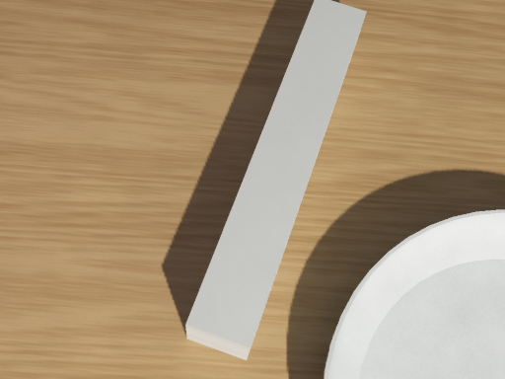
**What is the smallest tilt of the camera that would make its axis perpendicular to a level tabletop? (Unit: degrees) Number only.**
26

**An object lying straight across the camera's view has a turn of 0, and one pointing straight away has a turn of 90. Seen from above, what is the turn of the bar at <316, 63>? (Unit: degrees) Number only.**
71

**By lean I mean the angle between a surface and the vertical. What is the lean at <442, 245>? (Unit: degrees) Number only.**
49

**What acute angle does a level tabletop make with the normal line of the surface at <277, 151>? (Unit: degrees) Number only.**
90

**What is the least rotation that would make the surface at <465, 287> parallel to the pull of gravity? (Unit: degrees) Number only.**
90

